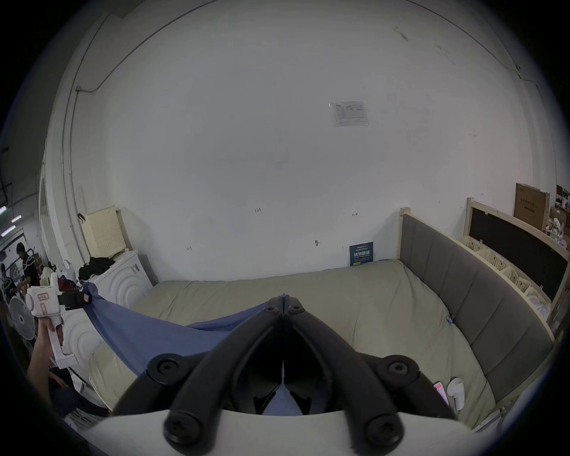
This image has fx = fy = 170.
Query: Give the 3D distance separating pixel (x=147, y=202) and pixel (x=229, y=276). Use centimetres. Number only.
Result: 95.8
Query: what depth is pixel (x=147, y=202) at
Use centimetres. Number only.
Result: 112.0
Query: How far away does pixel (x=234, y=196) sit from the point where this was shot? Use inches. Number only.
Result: 41.4
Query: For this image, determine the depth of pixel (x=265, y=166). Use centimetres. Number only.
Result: 97.8
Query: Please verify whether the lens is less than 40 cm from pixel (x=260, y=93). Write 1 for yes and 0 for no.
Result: 0
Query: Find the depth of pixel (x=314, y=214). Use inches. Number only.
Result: 41.2
